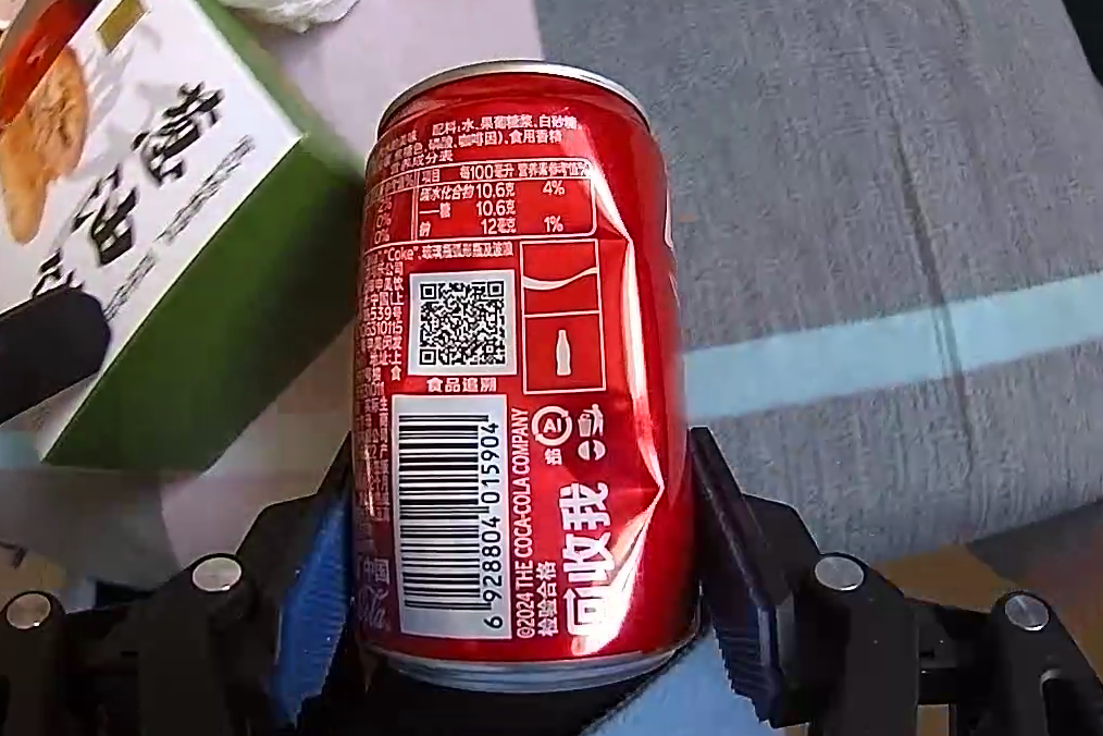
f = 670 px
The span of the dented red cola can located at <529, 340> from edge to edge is 0.047 m.
